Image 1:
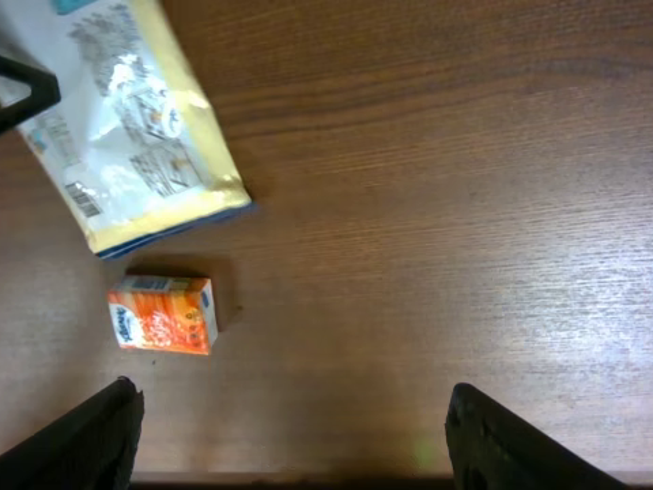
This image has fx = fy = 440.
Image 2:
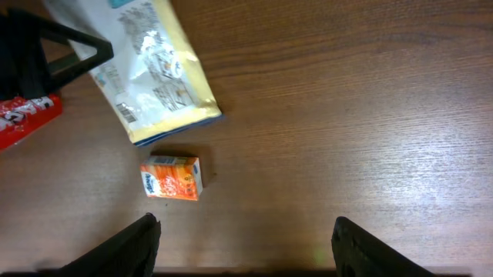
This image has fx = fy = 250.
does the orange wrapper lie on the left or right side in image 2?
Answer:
Left.
